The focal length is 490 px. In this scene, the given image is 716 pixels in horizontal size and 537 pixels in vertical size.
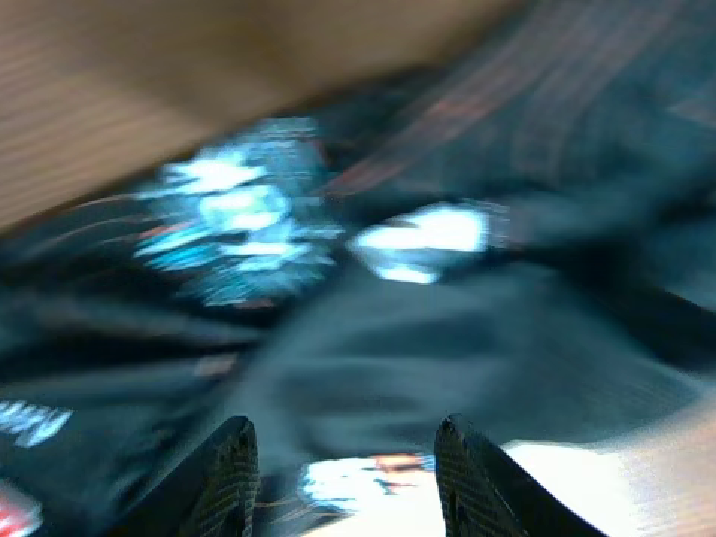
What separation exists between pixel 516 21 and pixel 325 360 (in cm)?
14.0

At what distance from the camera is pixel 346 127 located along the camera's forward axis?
0.17 meters

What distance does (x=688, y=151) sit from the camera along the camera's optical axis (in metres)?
0.17

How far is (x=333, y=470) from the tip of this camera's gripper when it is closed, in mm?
137

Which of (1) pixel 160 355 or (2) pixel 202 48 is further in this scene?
(1) pixel 160 355

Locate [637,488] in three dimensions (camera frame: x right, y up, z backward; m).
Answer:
(0.131, -0.103, -0.228)

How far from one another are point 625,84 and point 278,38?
0.12 meters

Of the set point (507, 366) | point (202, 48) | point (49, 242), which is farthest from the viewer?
point (507, 366)

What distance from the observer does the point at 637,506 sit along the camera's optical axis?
232mm

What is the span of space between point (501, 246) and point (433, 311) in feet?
0.12

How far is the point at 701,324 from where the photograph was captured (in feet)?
0.65

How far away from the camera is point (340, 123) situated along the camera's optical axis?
16.7 cm

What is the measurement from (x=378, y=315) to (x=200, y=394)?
83mm

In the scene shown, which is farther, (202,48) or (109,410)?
(109,410)

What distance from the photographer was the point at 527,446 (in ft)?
0.70

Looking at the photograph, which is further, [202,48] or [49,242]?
[49,242]

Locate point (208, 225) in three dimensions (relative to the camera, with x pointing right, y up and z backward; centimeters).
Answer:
(-5.5, 1.6, -17.8)

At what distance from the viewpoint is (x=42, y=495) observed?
21.7 centimetres

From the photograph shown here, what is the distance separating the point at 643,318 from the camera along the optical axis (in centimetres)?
19.6

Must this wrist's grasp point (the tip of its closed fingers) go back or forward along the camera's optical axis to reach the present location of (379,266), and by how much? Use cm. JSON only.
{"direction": "forward", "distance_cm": 9.0}

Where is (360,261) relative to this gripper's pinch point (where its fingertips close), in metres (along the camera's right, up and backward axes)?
(0.004, 0.036, -0.089)

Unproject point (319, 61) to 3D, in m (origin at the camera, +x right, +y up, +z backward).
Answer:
(-0.013, 0.069, -0.160)

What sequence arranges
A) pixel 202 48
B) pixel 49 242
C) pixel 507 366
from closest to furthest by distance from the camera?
pixel 202 48 < pixel 49 242 < pixel 507 366

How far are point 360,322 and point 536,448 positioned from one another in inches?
3.98

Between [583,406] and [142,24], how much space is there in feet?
0.72

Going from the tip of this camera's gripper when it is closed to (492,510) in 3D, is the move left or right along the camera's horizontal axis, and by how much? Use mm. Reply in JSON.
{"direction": "right", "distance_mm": 21}

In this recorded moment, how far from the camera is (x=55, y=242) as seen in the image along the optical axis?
0.18 m
